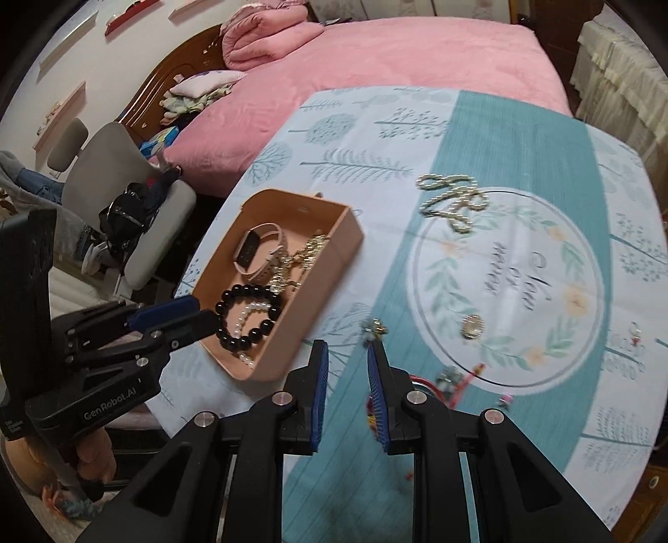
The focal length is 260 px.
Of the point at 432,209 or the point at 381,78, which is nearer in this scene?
the point at 432,209

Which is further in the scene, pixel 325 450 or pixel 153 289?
pixel 153 289

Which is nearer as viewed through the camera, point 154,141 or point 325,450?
point 325,450

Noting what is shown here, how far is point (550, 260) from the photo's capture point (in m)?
0.185

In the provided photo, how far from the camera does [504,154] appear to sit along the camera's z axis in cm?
23.9

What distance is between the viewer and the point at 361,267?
0.804ft

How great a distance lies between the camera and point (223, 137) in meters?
0.778

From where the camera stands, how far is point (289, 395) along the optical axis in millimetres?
79

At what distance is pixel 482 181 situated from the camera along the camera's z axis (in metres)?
0.236

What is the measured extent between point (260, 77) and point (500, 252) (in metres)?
1.515

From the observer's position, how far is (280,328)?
201 mm

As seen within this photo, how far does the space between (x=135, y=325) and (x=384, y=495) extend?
0.772 ft

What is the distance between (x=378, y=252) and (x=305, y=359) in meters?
0.123

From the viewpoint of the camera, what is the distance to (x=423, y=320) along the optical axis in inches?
8.21

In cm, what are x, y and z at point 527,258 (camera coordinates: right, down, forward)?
(17.1, -2.7, 19.4)

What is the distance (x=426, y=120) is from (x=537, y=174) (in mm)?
173

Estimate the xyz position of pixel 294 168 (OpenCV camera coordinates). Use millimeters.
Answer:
(-74, -172, 338)

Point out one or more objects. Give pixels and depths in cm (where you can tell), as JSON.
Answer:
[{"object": "red cord bracelet", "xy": [459, 397]}, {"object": "pearl necklace", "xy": [455, 202]}, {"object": "gold chain", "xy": [298, 259]}, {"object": "round earring", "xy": [471, 325], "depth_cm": 19.3}, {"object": "peach tray", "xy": [334, 254], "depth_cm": 22.4}, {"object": "printed blue-and-white cloth", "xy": [522, 138], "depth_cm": 23.8}]
